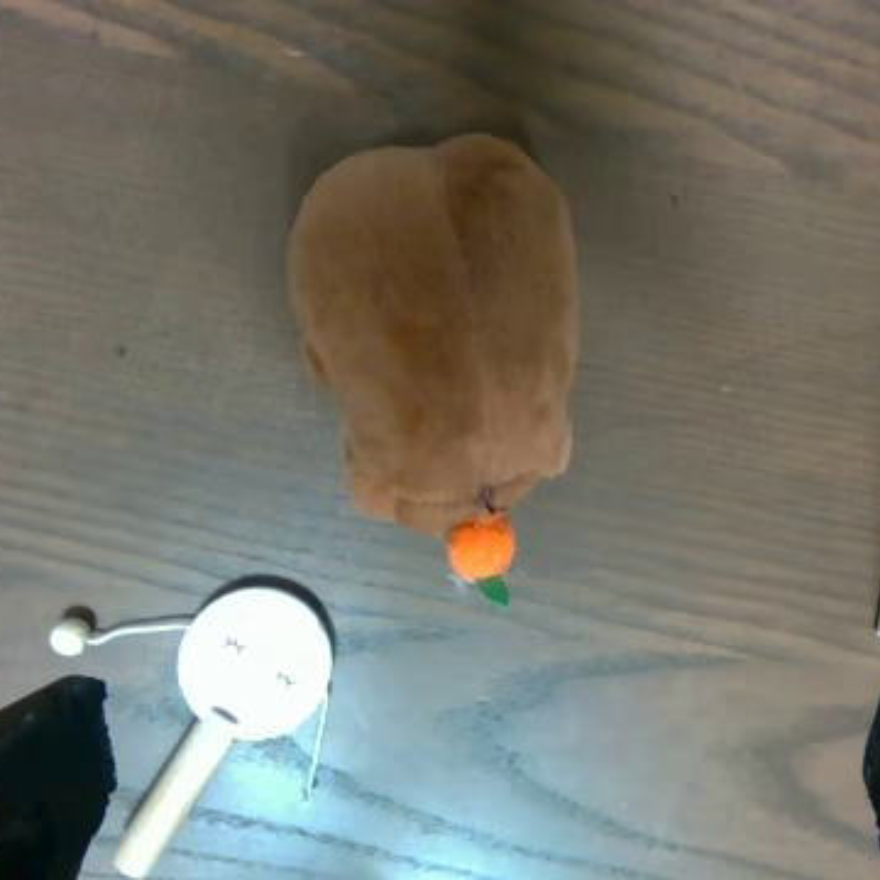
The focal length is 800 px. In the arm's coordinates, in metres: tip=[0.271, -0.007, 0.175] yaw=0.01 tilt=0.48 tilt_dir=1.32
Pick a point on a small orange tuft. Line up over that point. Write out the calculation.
Small orange tuft: pixel (485, 536)
Where the gripper would land: (404, 542)
Offset right in the image ≈ 0.022 m
Offset up in the image ≈ 0.008 m
Image right, in the arm's axes = (cos(yaw), sin(yaw)) = (cos(0.01), sin(0.01)) = (1.000, 0.010)
Image up, in the arm's axes = (-sin(yaw), cos(yaw)) = (-0.010, 1.000)
Move = offset right · image right + offset up · image up = 0.022 · (1.000, 0.010) + 0.008 · (-0.010, 1.000) = (0.022, 0.008) m
Goal = tip + move = (0.271, -0.007) + (0.022, 0.008) = (0.293, 0.001) m
Distance to move = √(0.022² + 0.008²) = 0.023 m
Already lined up (within 0.02 m)? 0.023 ≥ 0.02, so no
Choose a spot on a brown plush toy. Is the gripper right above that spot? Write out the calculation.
Brown plush toy: pixel (431, 253)
Where the gripper would land: (404, 542)
Offset right in the image ≈ 0.003 m
Offset up in the image ≈ 0.082 m
Image right, in the arm's axes = (cos(yaw), sin(yaw)) = (cos(0.01), sin(0.01)) = (1.000, 0.010)
Image up, in the arm's axes = (-sin(yaw), cos(yaw)) = (-0.010, 1.000)
Move = offset right · image right + offset up · image up = 0.003 · (1.000, 0.010) + 0.082 · (-0.010, 1.000) = (0.002, 0.082) m
Goal = tip + move = (0.271, -0.007) + (0.002, 0.082) = (0.273, 0.075) m
Distance to move = √(0.002² + 0.082²) = 0.082 m
Lined up (within 0.02 m)? 0.082 ≥ 0.02, so no
